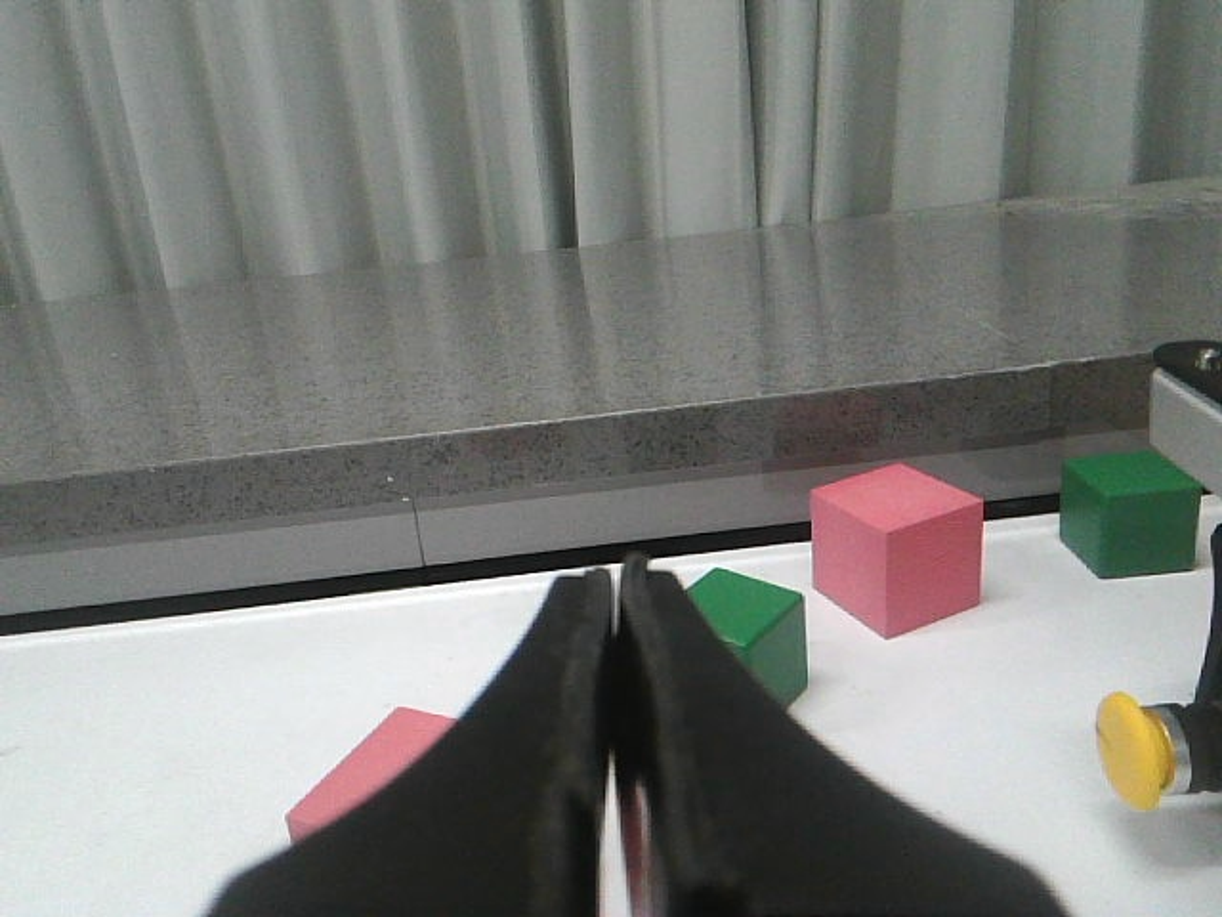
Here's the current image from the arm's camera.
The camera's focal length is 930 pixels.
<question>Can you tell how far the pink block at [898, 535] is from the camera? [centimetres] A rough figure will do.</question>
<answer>About 45 cm</answer>
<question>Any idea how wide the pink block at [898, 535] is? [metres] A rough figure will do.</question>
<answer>About 0.08 m</answer>
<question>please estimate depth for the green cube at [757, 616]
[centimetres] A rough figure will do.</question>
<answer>About 41 cm</answer>
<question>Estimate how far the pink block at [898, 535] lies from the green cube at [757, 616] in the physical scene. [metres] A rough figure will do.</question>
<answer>About 0.09 m</answer>
